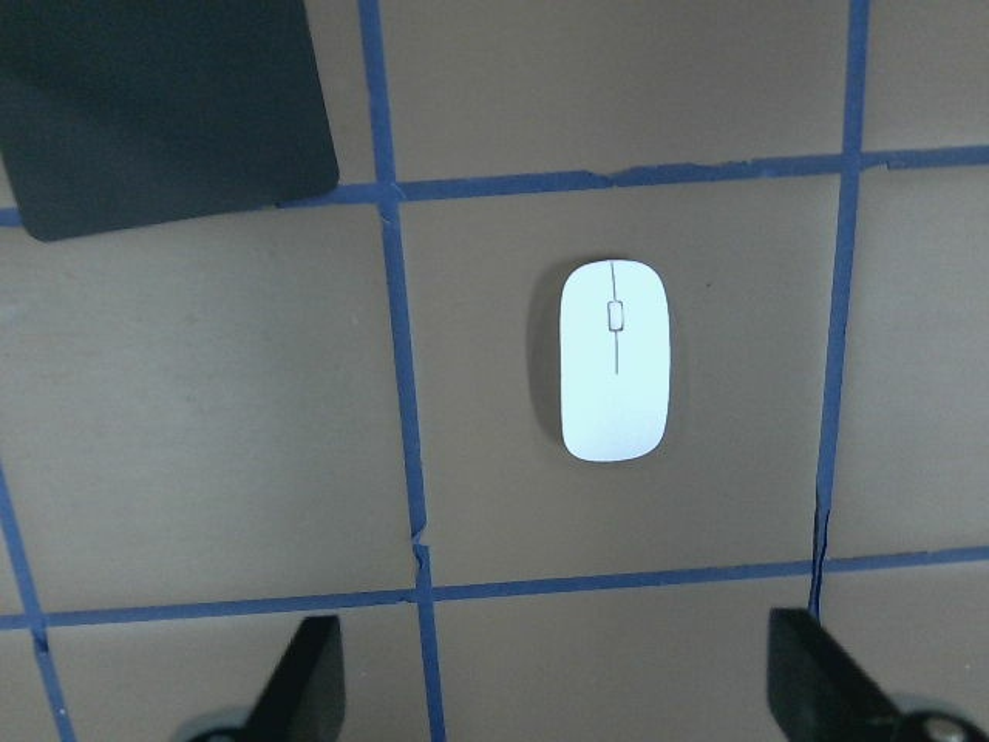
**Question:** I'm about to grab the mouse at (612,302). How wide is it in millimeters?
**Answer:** 56

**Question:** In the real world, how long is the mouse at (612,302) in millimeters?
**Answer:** 104

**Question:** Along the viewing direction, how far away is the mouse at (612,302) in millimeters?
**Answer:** 358

